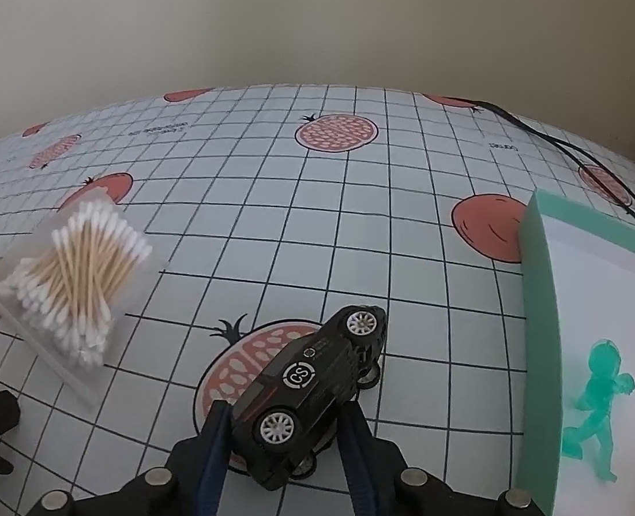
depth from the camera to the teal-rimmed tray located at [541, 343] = 13 cm
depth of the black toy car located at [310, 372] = 10 cm
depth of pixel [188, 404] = 13 cm
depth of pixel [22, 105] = 46 cm
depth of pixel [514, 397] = 13 cm
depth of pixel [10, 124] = 49 cm
